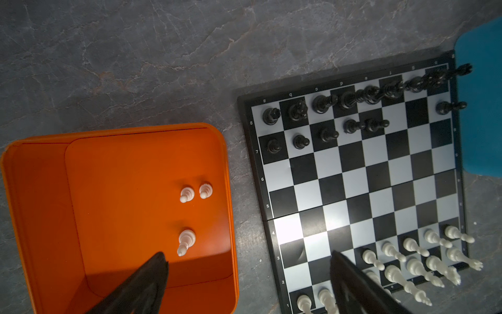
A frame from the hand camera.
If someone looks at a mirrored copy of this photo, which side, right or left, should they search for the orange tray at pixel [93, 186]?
Right.
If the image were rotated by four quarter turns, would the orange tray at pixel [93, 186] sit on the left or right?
Left.
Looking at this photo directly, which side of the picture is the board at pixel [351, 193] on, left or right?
Right.
